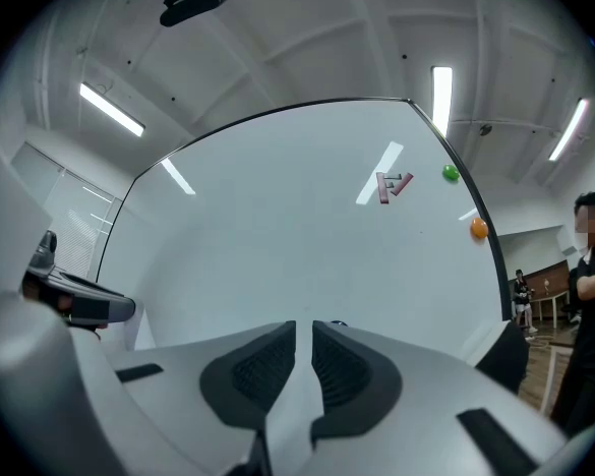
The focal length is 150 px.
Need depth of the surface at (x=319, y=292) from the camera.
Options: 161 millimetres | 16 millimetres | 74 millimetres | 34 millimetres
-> 161 millimetres
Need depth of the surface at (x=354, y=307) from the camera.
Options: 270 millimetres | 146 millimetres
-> 146 millimetres
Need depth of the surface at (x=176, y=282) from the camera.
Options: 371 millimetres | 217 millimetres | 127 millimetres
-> 217 millimetres
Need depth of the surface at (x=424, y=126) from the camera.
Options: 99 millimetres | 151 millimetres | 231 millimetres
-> 231 millimetres
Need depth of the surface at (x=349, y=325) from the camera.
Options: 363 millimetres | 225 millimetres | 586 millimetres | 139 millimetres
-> 139 millimetres
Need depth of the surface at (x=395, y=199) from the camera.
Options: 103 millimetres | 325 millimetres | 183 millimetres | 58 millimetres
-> 183 millimetres
